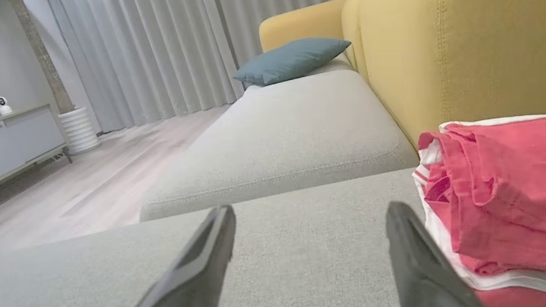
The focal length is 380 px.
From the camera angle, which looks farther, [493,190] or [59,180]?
[59,180]

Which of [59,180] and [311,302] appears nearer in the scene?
[311,302]

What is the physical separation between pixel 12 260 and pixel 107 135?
12.253 ft

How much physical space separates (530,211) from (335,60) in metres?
1.892

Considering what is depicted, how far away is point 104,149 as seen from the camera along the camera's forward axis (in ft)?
10.965

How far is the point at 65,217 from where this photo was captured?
1.870m

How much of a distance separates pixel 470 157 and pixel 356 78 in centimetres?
120.2

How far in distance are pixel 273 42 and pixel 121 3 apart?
5.814ft

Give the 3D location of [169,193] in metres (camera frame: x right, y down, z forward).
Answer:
(-0.198, 0.079, 0.741)

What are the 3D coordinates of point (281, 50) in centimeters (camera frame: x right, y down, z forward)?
(4.8, -51.4, 194.0)

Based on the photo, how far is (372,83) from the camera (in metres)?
1.341

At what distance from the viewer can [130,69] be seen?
4.001m

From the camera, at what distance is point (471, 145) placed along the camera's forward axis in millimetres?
247

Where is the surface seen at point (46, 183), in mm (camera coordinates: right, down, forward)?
(-1559, 210, 2703)

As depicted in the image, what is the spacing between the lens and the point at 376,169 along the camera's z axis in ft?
2.141

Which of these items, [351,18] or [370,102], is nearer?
[370,102]

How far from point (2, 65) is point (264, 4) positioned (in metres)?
2.234

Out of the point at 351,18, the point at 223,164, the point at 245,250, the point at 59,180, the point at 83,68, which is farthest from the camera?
the point at 83,68

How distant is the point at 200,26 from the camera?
3.790 meters

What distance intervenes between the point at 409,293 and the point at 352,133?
675 millimetres

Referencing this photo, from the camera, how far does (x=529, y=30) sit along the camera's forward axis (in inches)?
19.50

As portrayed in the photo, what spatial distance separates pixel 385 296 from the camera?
254mm

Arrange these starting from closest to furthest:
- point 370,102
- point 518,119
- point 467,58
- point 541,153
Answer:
1. point 541,153
2. point 518,119
3. point 467,58
4. point 370,102
